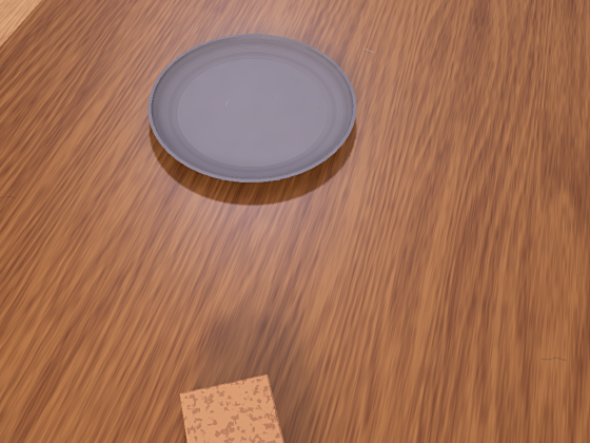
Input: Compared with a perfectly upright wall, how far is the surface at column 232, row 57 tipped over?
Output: 76 degrees.
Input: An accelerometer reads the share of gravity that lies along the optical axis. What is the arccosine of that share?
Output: 35 degrees.
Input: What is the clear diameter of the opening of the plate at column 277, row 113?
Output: 5 inches.
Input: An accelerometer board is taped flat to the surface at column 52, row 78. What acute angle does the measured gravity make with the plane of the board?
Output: 90 degrees.
